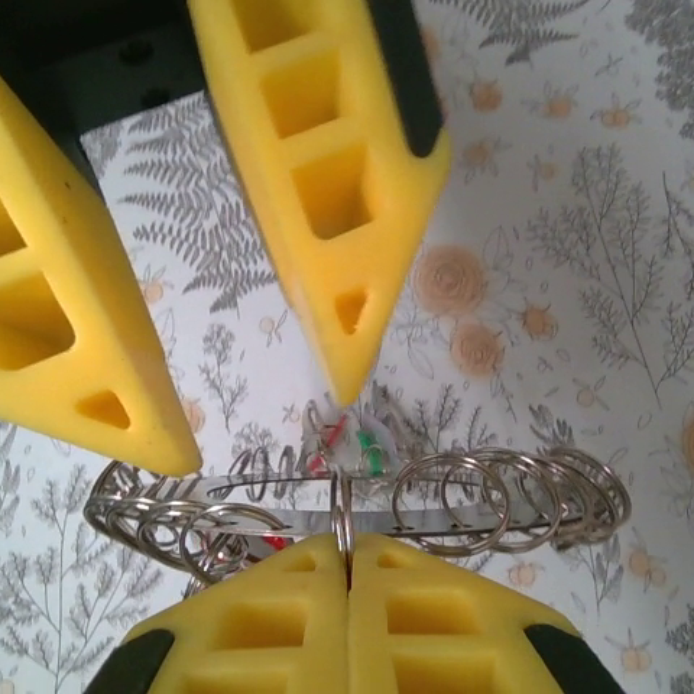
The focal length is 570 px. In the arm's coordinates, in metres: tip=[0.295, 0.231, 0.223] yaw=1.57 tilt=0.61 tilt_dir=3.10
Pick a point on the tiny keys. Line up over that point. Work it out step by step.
Tiny keys: at (357, 446)
Going straight down, the gripper lands at: (330, 483)
Gap right in the image ≈ 0.015 m
Gap up in the image ≈ 0.019 m
Image right, in the arm's axes = (cos(yaw), sin(yaw)) = (cos(1.57), sin(1.57)) = (0.001, 1.000)
Image up, in the arm's axes = (-sin(yaw), cos(yaw)) = (-1.000, 0.001)
Move = gap right × image right + gap up × image up = 0.015 × (0.001, 1.000) + 0.019 × (-1.000, 0.001) = (-0.019, 0.015) m
New position = tip + move = (0.295, 0.231) + (-0.019, 0.015) = (0.276, 0.246) m
Distance to move = √((-0.019)² + 0.015²) = 0.024 m
Lined up before the move (within 0.02 m)? 0.024 ≥ 0.02, so no
